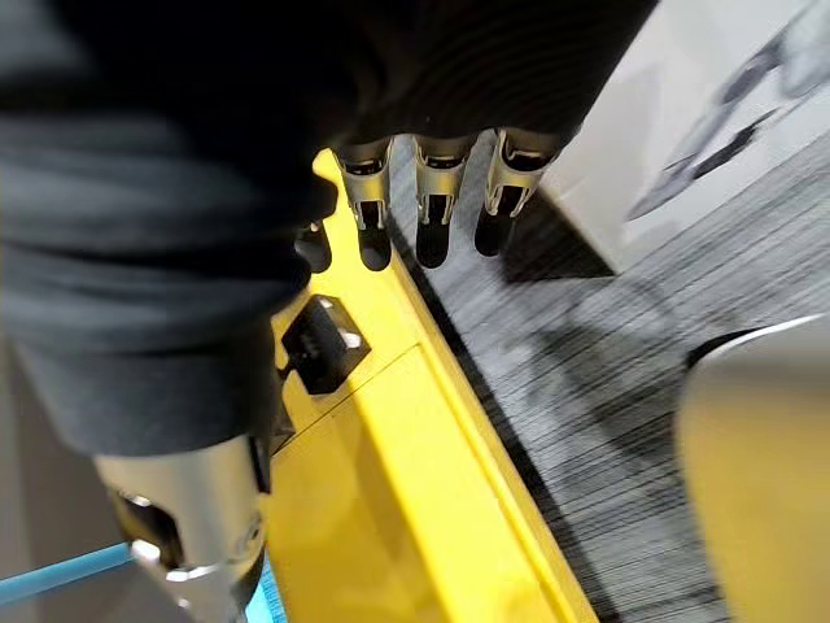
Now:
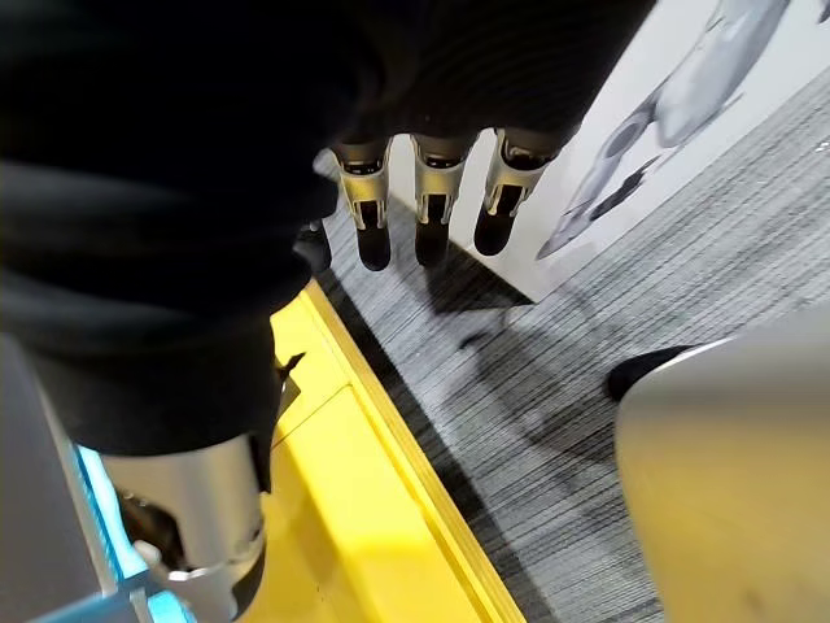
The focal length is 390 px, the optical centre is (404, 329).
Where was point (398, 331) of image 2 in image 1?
[466, 301]
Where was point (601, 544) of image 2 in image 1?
[663, 526]
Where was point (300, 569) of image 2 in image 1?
[362, 510]
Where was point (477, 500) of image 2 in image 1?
[535, 471]
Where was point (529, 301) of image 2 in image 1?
[611, 272]
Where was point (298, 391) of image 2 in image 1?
[369, 349]
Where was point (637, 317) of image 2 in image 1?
[731, 292]
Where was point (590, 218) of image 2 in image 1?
[692, 177]
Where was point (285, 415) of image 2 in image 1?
[355, 373]
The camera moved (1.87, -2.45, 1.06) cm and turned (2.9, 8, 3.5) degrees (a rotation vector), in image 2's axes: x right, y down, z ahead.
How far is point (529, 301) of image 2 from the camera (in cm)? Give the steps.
In image 1: (611, 272)
Lens distortion: small
Corrected for the turn = (611, 272) rotated by (-2.9, -8, -3.5) degrees = (542, 285)
Shift in y = 285 - 301 = -16 px
Pixels from centre = 285 - 329 = -44 px
Depth = (focal length · move down - pixels from centre · move ahead) / shift = (390 · (-2.45) - (-44) · 1.06) / (-16) = (-955.5 - (-46.64)) / (-16) = -908.86 / (-16) = 56.8 cm
